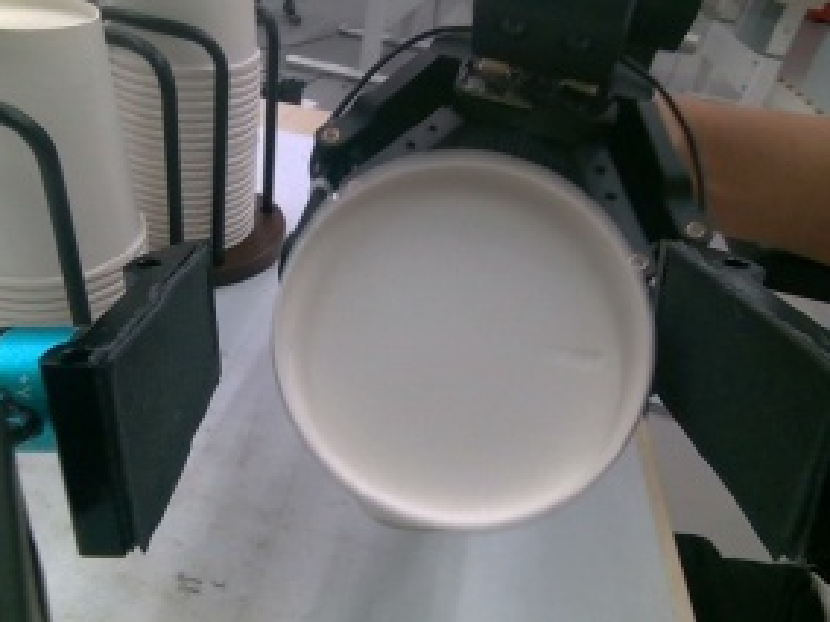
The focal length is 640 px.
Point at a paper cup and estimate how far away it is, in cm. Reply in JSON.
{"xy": [466, 319], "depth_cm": 9.6}
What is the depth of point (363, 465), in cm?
9.7
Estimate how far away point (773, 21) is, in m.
2.371
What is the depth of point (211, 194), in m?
0.320
